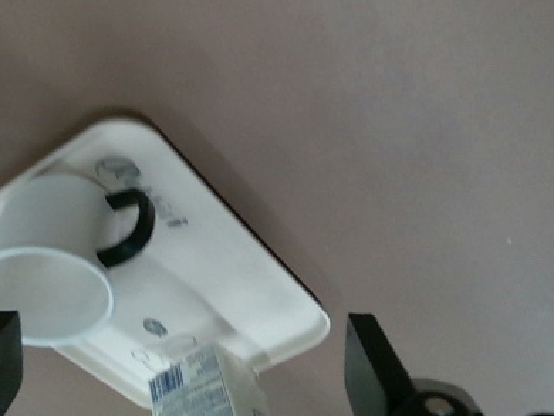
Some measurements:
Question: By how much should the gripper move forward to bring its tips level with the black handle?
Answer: 0.19 metres

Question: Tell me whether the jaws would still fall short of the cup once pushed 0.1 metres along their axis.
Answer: yes

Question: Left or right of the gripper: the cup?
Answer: left

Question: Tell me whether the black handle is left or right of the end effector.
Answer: left

